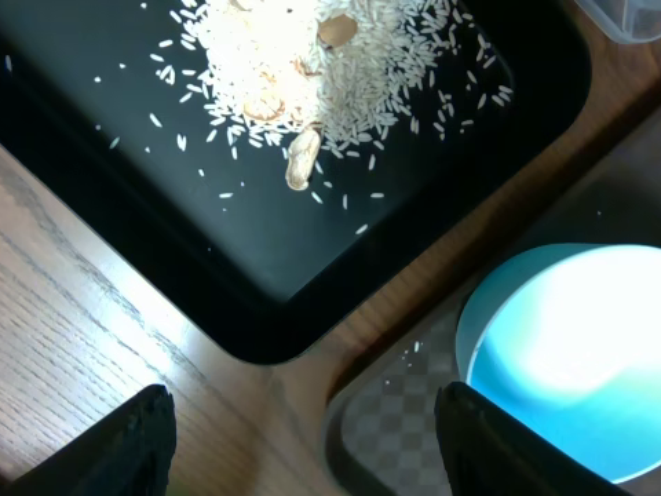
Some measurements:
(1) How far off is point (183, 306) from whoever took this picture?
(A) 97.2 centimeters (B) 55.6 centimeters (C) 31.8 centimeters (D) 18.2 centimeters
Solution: (D) 18.2 centimeters
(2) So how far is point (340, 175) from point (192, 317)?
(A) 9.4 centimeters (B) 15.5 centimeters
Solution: (A) 9.4 centimeters
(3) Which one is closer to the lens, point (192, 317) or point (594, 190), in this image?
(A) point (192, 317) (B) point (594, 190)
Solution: (A) point (192, 317)
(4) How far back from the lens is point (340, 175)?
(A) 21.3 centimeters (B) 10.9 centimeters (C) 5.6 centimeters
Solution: (A) 21.3 centimeters
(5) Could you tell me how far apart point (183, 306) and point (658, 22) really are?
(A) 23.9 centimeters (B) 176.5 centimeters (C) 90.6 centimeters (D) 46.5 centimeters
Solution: (A) 23.9 centimeters
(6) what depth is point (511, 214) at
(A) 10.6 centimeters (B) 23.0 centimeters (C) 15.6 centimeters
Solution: (B) 23.0 centimeters
